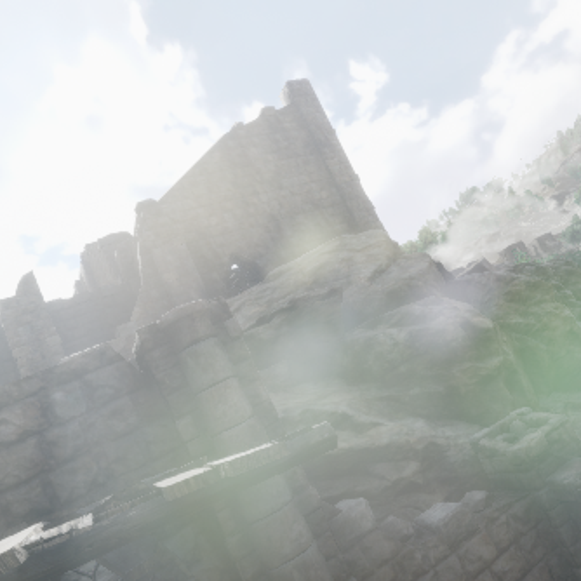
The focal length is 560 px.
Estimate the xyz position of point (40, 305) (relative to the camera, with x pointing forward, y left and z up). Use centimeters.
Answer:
(2019, 822, -47)

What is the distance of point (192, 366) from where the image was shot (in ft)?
25.9

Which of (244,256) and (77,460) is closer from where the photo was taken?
(77,460)

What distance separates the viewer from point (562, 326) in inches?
671

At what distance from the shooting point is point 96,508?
471 cm

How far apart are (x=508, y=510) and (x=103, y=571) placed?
6.74 m

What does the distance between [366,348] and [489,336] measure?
3397mm

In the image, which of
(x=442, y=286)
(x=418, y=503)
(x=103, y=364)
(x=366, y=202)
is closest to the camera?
(x=103, y=364)

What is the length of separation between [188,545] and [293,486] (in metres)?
1.50

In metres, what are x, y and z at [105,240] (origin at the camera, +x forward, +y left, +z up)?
(31.77, 9.75, 2.72)

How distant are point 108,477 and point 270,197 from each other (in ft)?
62.8

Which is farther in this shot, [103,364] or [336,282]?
[336,282]

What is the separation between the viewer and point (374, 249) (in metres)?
19.5

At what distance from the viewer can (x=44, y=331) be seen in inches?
785

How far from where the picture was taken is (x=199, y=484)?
4.00m

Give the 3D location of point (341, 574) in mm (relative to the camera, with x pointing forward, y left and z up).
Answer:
(7728, -746, -3900)

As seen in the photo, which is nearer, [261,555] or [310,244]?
[261,555]

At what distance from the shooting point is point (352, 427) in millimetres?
12131

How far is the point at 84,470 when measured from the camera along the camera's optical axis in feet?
24.8

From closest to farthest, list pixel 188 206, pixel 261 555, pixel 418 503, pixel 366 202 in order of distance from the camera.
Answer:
pixel 261 555 < pixel 418 503 < pixel 188 206 < pixel 366 202

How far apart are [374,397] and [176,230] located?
12430mm

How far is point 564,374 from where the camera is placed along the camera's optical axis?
55.8ft

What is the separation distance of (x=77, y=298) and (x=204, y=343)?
19761 mm
